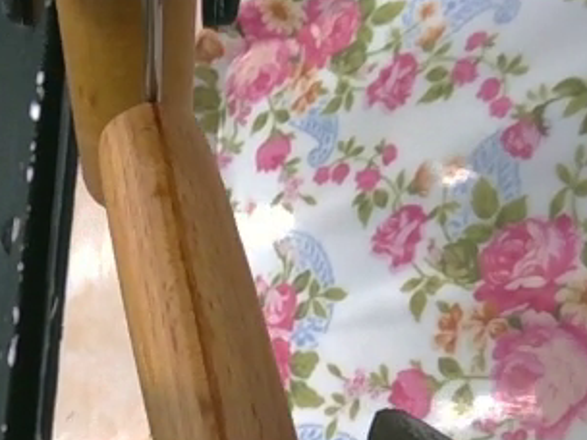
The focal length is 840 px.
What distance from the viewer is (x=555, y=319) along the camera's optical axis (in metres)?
0.229

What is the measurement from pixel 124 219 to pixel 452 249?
4.99 inches

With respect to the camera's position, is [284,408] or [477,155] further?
[477,155]

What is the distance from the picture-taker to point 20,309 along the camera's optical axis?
15.12 inches

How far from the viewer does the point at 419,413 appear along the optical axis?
243mm

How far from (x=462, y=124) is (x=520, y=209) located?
3.5cm

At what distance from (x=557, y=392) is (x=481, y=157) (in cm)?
7.3

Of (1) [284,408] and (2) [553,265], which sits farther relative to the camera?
(2) [553,265]

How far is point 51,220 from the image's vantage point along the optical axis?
406mm

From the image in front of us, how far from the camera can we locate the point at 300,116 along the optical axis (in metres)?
0.307

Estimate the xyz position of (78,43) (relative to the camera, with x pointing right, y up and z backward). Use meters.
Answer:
(-0.040, 0.032, -0.153)

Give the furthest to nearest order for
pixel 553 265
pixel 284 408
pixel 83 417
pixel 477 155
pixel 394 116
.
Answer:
pixel 83 417, pixel 394 116, pixel 477 155, pixel 553 265, pixel 284 408

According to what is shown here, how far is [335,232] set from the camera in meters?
0.281

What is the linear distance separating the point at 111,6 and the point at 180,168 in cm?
3.1

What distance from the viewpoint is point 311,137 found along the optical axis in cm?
30.1

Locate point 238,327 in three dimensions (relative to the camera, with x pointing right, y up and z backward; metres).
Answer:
(-0.010, -0.018, -0.141)

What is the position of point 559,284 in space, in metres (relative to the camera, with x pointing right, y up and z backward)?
(0.069, -0.018, -0.231)

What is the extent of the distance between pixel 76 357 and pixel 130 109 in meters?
0.215

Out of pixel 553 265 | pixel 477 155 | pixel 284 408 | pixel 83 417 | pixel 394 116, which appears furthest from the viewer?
pixel 83 417

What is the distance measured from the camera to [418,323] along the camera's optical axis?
0.252 m

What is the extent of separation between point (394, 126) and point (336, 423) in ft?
0.318

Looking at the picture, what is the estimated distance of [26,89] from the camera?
0.435 meters
